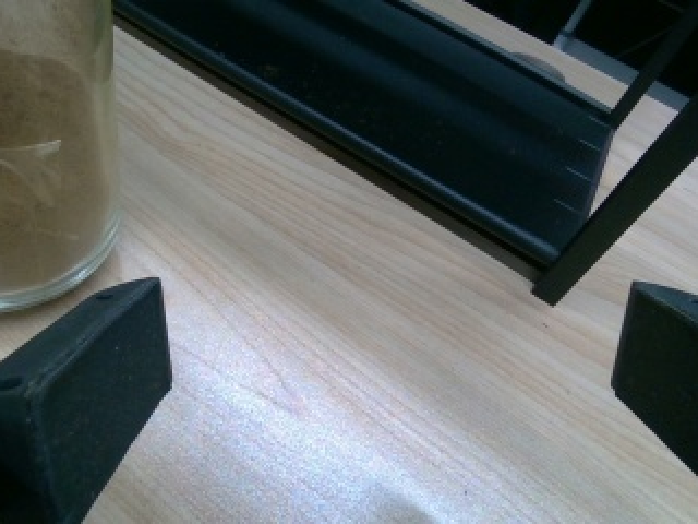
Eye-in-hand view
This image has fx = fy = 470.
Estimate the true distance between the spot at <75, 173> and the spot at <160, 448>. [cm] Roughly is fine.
10 cm.
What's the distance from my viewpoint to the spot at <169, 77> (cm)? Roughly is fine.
31 cm.
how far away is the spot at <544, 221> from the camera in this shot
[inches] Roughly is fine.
12 in.
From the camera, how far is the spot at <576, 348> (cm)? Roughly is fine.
25 cm.
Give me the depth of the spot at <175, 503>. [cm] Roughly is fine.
15 cm.
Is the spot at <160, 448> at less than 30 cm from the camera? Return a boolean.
True
